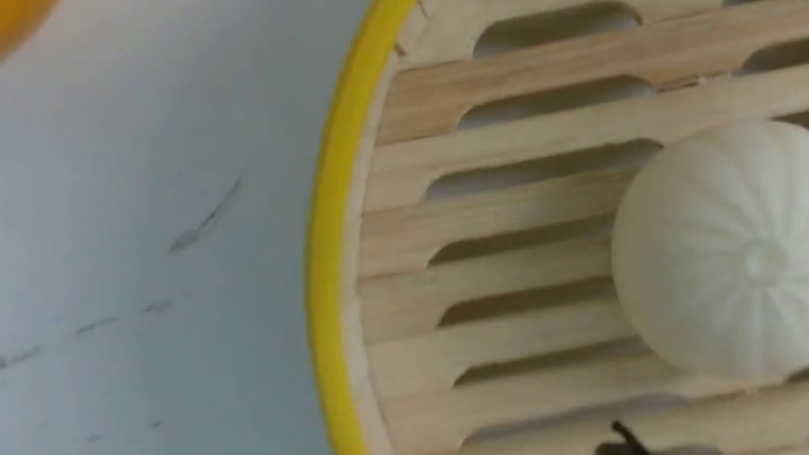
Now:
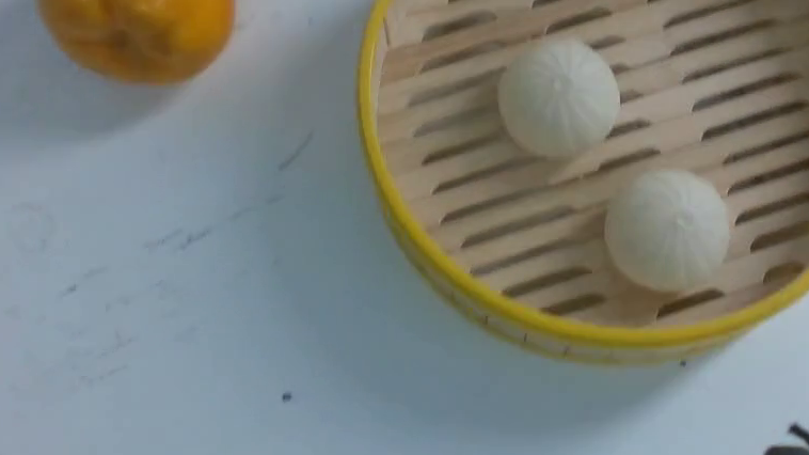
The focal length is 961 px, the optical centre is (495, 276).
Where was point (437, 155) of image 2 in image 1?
[470, 310]
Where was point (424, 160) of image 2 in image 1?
[443, 318]
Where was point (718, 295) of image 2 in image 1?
out of view
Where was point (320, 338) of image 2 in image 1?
out of view
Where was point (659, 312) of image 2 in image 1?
out of view
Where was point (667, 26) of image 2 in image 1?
out of view
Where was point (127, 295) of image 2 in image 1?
out of view
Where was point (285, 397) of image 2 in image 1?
out of view
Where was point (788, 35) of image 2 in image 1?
out of view
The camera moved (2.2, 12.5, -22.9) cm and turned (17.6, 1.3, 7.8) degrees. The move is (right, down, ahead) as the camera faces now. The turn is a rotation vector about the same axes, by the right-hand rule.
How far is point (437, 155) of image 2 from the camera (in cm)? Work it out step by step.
Match in image 1: (470, 310)
Lens distortion: small
Without the rotation = (470, 310) rotated by (-17.6, -1.3, -7.8) degrees = (472, 623)
Disparity in y = 623 - 155 = 468 px
Pixels from centre = 623 - 276 = 347 px
Depth = (focal length * move down - pixels from centre * move ahead) / disparity = (961 * 12.5 - 347 * (-22.9)) / 468 = (12012.5 - (-7946.3)) / 468 = 19958.8 / 468 = 42.6 cm
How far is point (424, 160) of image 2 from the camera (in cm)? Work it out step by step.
Match in image 1: (443, 318)
Lens distortion: small
Without the rotation = (443, 318) rotated by (-17.6, -1.3, -7.8) degrees = (445, 636)
Disparity in y = 636 - 160 = 476 px
Pixels from centre = 636 - 276 = 360 px
Depth = (focal length * move down - pixels from centre * move ahead) / disparity = (961 * 12.5 - 360 * (-22.9)) / 476 = (12012.5 - (-8244)) / 476 = 20256.5 / 476 = 42.6 cm
